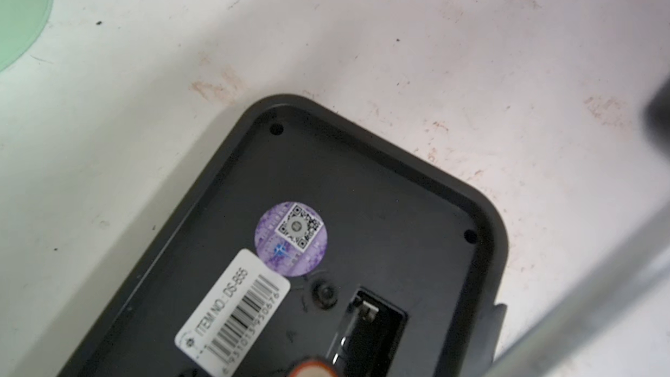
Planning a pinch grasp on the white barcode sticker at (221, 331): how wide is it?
2.1 cm

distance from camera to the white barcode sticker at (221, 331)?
11.7 cm

